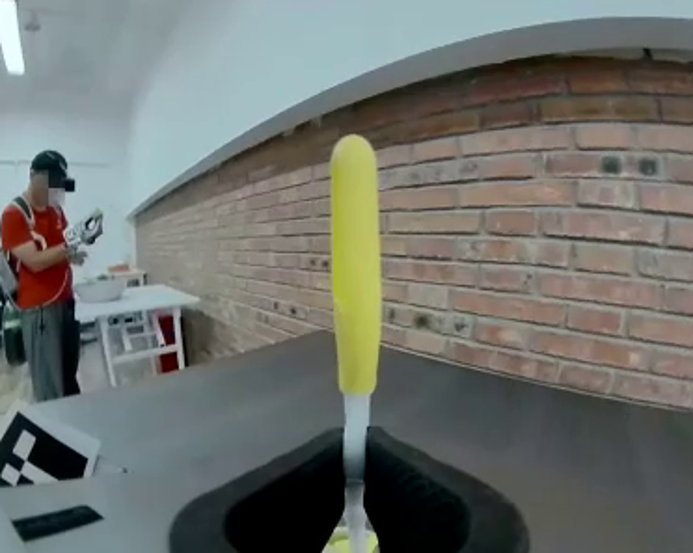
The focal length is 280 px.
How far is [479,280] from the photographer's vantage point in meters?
0.563

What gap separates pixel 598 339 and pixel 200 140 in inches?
62.62

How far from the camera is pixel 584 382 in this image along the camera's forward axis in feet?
1.383

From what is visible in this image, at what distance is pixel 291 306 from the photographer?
997 mm

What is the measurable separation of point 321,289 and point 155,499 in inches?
27.85

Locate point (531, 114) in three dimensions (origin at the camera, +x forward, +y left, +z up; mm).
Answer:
(462, -371, 336)

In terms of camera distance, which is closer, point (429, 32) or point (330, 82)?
point (429, 32)

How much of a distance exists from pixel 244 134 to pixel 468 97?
29.39 inches

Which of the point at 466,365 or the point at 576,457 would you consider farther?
the point at 466,365

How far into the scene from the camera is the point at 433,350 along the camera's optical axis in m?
0.643

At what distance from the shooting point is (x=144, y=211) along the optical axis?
261.9 centimetres

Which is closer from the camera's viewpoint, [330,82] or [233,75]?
[330,82]

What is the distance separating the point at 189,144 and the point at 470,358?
61.62 inches

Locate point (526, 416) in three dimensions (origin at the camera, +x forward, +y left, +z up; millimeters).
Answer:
(379, -295, -229)

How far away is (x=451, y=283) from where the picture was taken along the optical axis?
1.989ft

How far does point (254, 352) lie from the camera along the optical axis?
669 mm

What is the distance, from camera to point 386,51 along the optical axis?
1.705ft

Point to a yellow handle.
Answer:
(353, 256)
